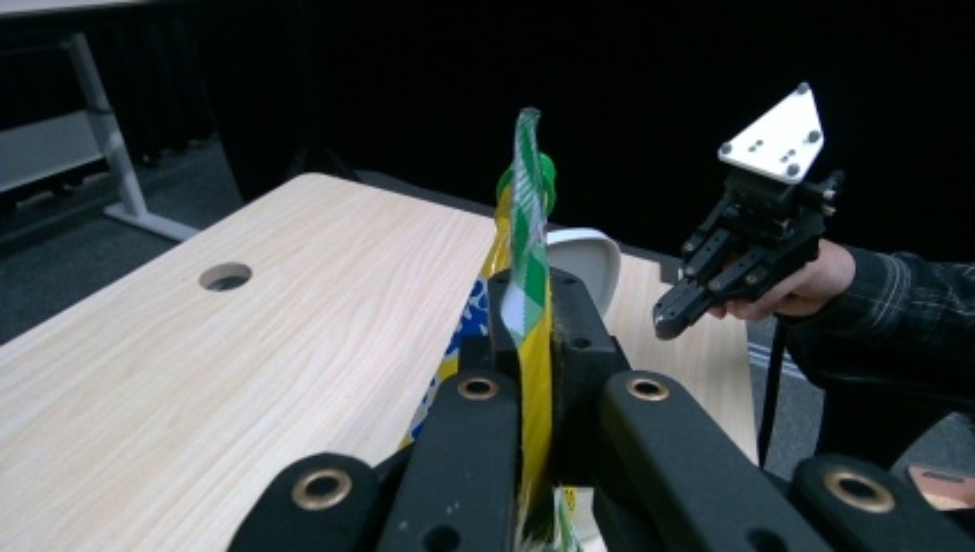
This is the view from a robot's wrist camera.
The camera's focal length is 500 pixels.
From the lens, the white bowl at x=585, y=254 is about 30 cm away.
